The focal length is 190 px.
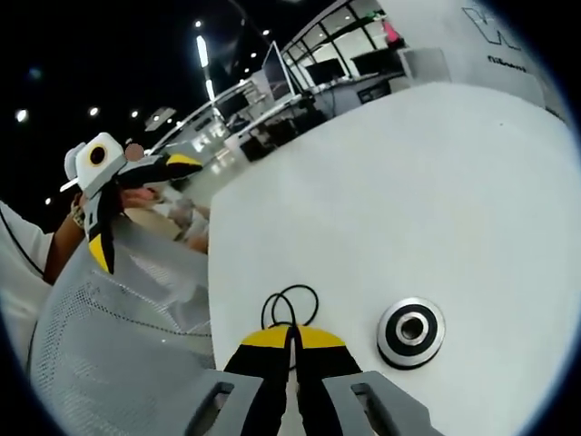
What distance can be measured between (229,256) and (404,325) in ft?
0.750

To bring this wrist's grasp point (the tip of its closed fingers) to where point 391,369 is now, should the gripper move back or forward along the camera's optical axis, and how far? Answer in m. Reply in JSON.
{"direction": "back", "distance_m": 0.041}

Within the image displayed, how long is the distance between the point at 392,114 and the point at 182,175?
0.469 metres

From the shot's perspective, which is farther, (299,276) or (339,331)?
(299,276)

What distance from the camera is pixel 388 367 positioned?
8.6cm

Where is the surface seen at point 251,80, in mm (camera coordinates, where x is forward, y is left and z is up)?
(3934, 1141, 4167)

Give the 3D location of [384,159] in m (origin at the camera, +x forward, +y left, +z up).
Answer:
(0.241, -0.133, 0.106)

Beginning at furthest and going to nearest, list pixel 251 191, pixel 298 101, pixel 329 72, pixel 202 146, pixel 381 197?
pixel 202 146 → pixel 329 72 → pixel 298 101 → pixel 251 191 → pixel 381 197

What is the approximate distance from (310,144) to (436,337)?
17.91 inches

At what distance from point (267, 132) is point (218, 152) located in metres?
2.060

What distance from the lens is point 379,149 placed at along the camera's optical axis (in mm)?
268

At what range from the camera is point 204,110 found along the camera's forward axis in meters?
4.186

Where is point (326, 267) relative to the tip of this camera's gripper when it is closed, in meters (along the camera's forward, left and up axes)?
(0.041, -0.026, 0.031)

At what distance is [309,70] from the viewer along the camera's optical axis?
6.201 ft

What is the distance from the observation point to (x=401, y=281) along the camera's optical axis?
0.403ft

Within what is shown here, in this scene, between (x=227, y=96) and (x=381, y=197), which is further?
(x=227, y=96)

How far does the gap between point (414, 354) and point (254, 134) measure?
4515 mm

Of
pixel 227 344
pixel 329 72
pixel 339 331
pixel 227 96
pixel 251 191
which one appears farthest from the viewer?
pixel 227 96

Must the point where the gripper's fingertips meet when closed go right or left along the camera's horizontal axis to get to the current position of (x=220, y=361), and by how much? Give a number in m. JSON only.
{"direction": "left", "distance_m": 0.072}

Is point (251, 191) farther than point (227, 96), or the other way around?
point (227, 96)

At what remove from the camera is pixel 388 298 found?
0.391 ft

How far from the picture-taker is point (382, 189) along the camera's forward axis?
201 mm

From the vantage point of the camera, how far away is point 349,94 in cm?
160.7

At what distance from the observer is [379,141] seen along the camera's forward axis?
0.289 metres

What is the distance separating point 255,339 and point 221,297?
0.455ft

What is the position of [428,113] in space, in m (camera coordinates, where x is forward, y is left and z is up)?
(0.293, -0.314, 0.276)

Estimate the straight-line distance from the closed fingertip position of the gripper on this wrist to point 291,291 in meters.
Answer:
0.043
